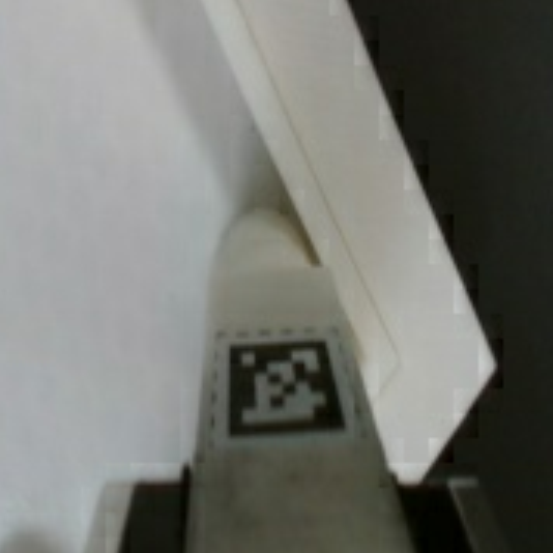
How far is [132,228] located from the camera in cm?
15.1

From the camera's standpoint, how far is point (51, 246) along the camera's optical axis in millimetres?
149

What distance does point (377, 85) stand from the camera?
12.4 cm

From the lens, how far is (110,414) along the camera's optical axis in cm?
15.9

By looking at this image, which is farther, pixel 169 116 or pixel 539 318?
pixel 539 318

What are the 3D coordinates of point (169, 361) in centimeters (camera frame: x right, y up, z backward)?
(-3.5, -1.6, -15.9)

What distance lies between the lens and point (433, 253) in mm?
134

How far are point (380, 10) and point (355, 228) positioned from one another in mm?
45

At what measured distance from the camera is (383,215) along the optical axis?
0.13 meters

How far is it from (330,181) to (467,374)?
0.167 ft

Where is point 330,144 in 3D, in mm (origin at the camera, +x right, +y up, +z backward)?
(14, 19, -126)

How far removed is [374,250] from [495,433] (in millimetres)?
79

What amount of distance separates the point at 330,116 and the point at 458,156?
2.29 inches

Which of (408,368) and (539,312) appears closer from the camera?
(408,368)

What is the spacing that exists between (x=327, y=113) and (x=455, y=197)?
0.199ft

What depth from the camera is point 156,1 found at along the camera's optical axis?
0.14 metres

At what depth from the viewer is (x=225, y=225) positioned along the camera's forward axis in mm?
154

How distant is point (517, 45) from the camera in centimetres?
15.8

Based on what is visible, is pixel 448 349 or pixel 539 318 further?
pixel 539 318

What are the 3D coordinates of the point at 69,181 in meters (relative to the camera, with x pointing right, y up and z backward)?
(-0.062, 0.016, -0.146)

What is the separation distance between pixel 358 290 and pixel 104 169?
0.08 meters
